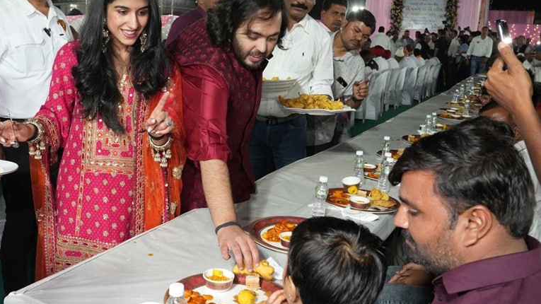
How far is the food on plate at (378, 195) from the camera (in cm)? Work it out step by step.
Edge pixels: (369, 194), (388, 195)
Actual span ≈ 8.6 cm
Apparent span = √((388 − 369)² + (195 − 194)²) = 19 px
Focal length ≈ 510 px
Distance from the camera = focal length × actual span / apparent span = 510 × 8.6 / 19 = 230.8 cm
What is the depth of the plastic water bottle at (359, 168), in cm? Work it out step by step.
Edge pixels: (361, 150), (360, 186)
Actual span ≈ 18.4 cm
Apparent span = √((361 − 360)² + (186 − 150)²) = 36 px
Distance from the camera = focal length × actual span / apparent span = 510 × 18.4 / 36 = 260.7 cm
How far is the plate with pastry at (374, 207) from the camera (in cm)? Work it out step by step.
Edge pixels: (327, 194), (398, 206)
Actual span ≈ 31.1 cm
Apparent span = √((398 − 327)² + (206 − 194)²) = 72 px
Distance from the camera = focal length × actual span / apparent span = 510 × 31.1 / 72 = 220.3 cm
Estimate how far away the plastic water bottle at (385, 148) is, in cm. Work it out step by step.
Edge pixels: (388, 136), (380, 164)
Actual span ≈ 17.3 cm
Apparent span = √((388 − 380)² + (164 − 136)²) = 29 px
Distance from the camera = focal length × actual span / apparent span = 510 × 17.3 / 29 = 304.2 cm
